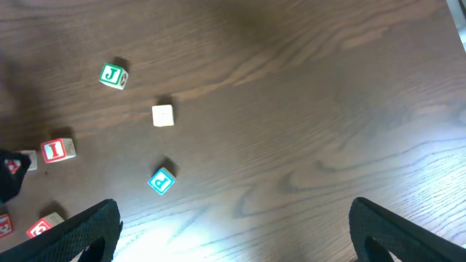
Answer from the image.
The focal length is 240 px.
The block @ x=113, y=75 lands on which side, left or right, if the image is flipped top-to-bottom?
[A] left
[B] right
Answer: A
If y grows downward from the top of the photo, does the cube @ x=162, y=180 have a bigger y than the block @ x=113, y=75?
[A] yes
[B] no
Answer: A
